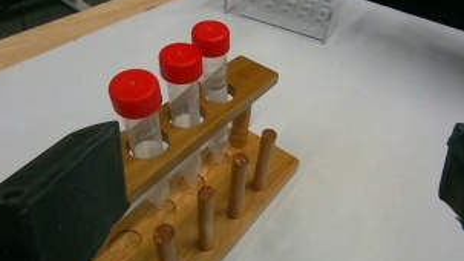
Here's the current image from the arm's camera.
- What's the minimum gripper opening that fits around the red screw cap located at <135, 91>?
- 1.9 centimetres
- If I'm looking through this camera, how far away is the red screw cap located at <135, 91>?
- 13.7 centimetres
